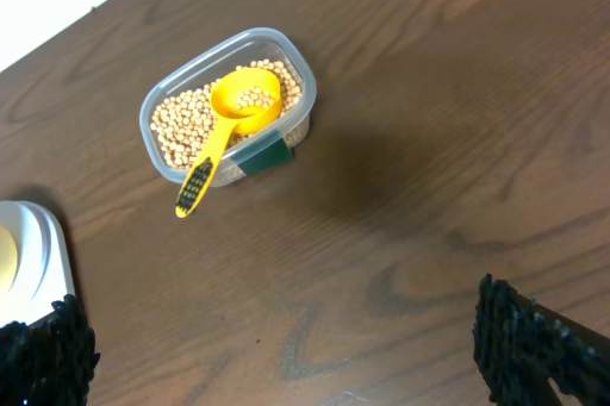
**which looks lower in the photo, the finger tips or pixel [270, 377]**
pixel [270, 377]

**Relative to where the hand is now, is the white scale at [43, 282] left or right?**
left

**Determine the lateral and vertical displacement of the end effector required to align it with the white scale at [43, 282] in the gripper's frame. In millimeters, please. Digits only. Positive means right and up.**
[-233, -176]

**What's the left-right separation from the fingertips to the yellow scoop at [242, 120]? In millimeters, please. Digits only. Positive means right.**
-26

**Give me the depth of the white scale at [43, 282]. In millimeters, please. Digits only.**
389

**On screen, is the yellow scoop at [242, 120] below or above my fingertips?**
above

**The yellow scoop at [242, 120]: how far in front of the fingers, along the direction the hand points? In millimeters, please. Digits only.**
249

